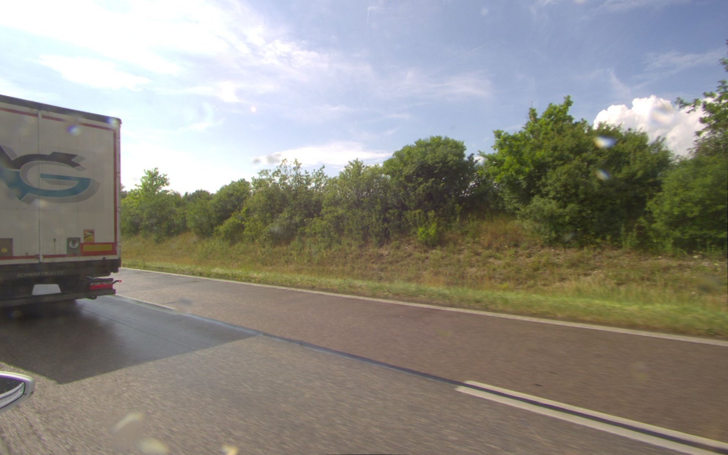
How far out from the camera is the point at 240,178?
31.8 m

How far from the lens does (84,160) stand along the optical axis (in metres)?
7.08

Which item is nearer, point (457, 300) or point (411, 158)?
point (457, 300)

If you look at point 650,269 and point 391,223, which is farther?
point 391,223

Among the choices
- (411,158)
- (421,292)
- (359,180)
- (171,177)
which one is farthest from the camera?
(171,177)

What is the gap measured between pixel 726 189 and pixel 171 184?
155ft

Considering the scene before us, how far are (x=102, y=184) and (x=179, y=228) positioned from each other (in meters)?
30.1

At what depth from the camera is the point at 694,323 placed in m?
5.76

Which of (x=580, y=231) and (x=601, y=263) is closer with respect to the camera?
(x=601, y=263)

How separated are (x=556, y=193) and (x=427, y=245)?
5.60m

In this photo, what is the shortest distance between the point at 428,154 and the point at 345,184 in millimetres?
6161

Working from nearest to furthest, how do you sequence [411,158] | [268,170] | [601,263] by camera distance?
[601,263]
[411,158]
[268,170]

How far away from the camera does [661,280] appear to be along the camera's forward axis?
10.4 m

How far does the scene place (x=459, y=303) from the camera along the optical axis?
26.7 feet

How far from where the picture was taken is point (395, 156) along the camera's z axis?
19.5 metres

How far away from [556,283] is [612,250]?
2385 mm

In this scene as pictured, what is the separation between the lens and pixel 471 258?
14.7 metres

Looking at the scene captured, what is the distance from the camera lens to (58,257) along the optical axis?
6.97 m

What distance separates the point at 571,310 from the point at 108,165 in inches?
368

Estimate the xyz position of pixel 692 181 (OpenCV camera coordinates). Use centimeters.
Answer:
(1001, -154, 1135)

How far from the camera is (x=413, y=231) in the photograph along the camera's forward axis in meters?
18.0

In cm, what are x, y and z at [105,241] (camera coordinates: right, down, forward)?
(-511, 13, 735)

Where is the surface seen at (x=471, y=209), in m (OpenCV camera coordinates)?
(5.14, -1.16, 17.84)
